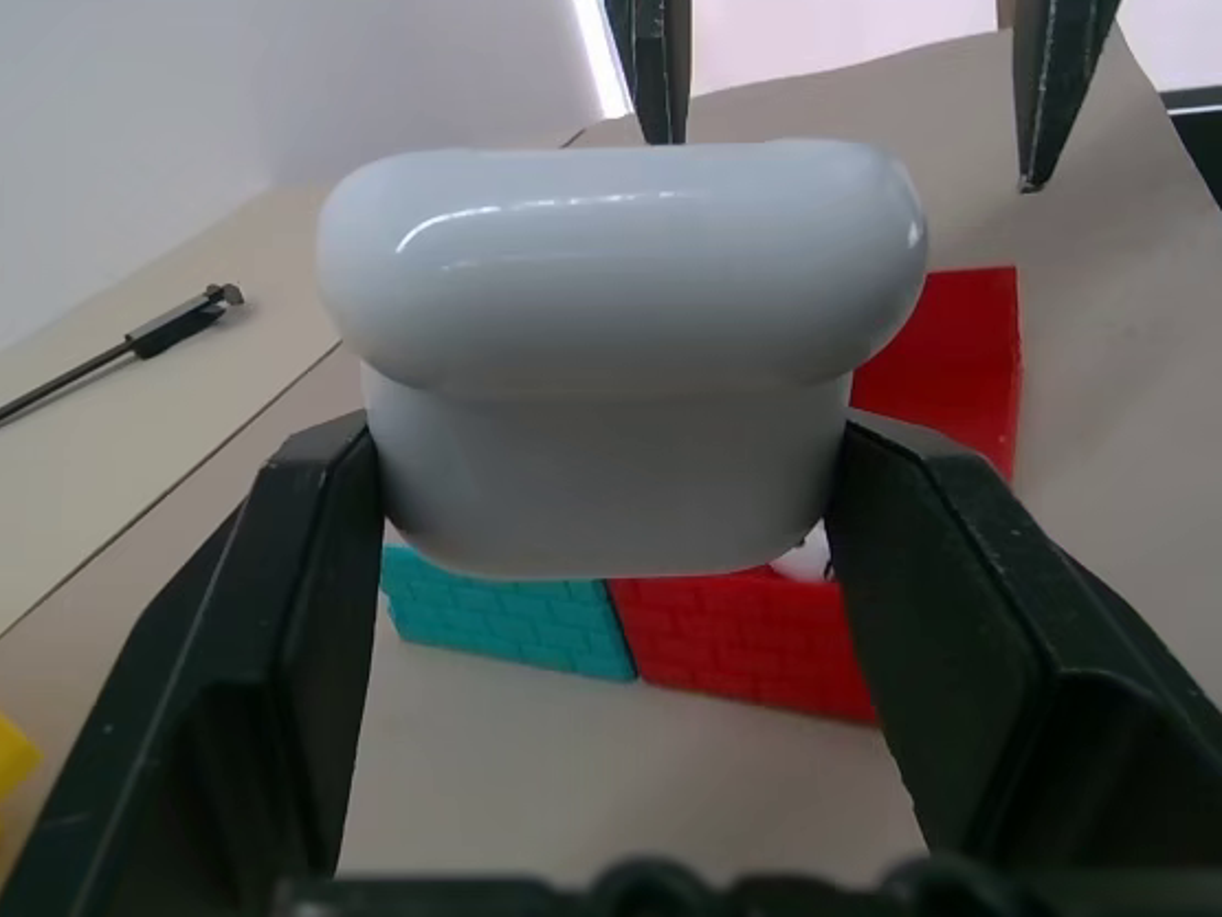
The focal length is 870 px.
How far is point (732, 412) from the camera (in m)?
0.08
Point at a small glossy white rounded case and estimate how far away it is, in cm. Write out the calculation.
Position in the image: (609, 344)
Opposite edges: (366, 367), (873, 353)
Span in the image = √((873 − 366)² + (367 − 353)²) = 507 px
Real span ≈ 4.5 cm
Depth = focal length × real span ÷ span in the image = 870 × 4.5 ÷ 507 = 7.7 cm
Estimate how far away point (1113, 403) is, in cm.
22.6
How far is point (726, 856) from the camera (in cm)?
14.9
